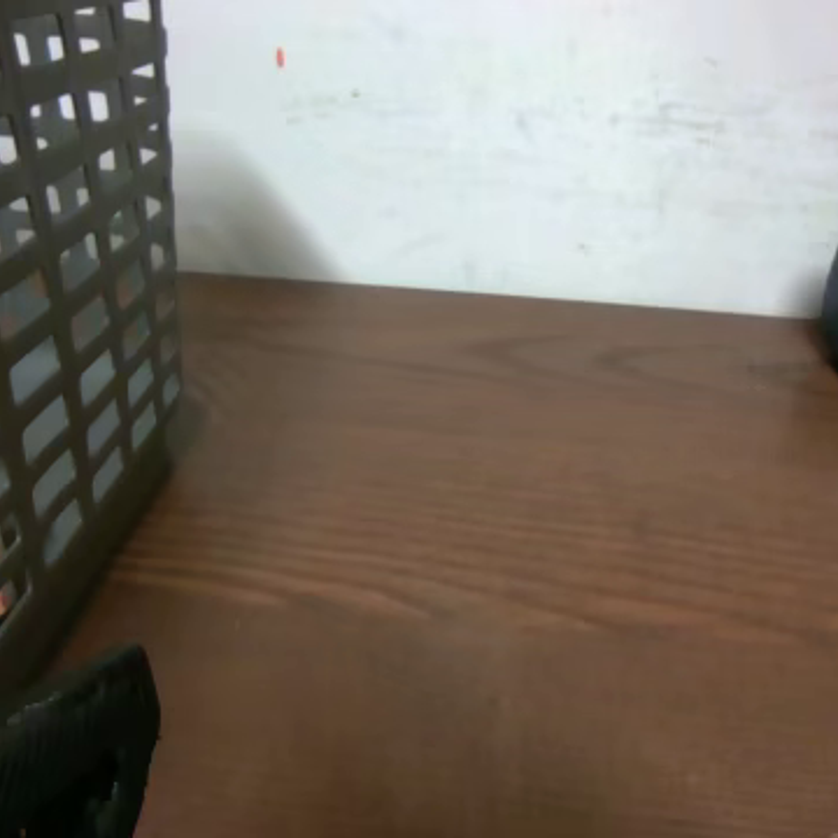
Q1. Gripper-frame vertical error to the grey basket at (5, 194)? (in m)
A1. up: 0.035m

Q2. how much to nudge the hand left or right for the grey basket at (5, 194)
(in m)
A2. left: 0.148m

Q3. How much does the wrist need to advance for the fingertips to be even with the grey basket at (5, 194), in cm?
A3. approx. 15.3cm

